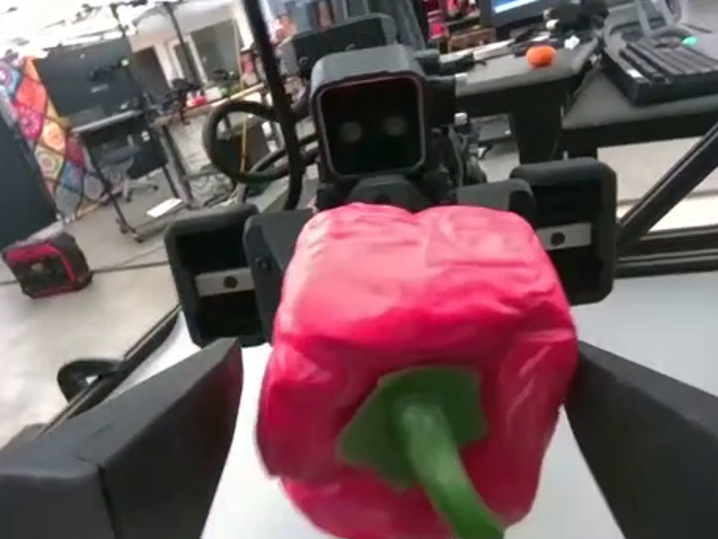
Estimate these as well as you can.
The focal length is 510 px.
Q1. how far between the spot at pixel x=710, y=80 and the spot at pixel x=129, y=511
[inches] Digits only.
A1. 36.2

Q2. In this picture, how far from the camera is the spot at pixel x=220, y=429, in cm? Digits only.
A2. 9.2

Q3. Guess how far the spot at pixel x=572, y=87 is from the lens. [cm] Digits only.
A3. 84.5

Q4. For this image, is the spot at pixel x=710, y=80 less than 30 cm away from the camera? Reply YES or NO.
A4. NO

